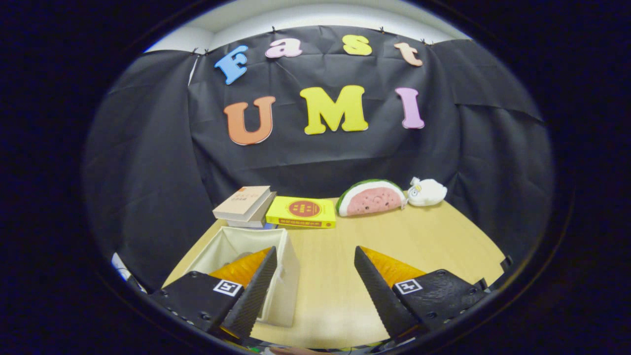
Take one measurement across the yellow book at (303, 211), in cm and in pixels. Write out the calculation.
True size ~ 26.3 cm
Edge pixels: (268, 209), (335, 214)
Apparent size = sqrt((335 - 268)**2 + (214 - 209)**2) = 67 px
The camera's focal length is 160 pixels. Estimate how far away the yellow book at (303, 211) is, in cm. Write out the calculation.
Distance = focal length * true size / apparent size = 160 * 26.3 / 67 = 62.8 cm
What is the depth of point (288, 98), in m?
0.799
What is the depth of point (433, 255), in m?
0.333
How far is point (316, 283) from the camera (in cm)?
32.1
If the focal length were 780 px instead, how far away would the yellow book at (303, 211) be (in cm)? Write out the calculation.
Distance = focal length * true size / apparent size = 780 * 26.3 / 67 = 306.2 cm
